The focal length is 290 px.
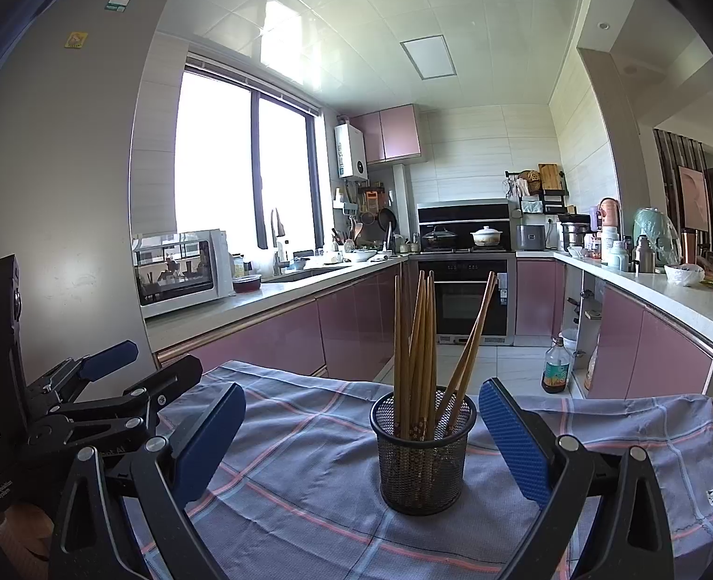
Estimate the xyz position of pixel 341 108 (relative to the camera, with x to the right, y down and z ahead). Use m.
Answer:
(-0.151, -1.778, 2.413)

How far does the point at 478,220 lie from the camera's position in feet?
7.944

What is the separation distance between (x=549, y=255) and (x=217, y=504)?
2357mm

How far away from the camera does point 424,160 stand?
8.638ft

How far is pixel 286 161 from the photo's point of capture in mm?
2093

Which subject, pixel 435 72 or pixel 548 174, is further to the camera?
pixel 548 174

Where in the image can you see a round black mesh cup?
(423,454)

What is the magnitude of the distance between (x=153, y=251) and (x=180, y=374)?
0.806 meters

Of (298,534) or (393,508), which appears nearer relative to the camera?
(298,534)

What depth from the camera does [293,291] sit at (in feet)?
3.471

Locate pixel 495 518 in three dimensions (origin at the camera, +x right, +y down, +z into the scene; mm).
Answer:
(122, 197, 170)

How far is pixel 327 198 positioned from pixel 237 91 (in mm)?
1200

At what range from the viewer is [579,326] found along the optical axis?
52.06 inches

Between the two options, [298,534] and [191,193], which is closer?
[298,534]

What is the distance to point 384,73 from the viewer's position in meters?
1.796

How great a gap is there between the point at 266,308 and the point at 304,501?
75.6 centimetres

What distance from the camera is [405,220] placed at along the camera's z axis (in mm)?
2809

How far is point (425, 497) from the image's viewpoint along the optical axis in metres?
0.193
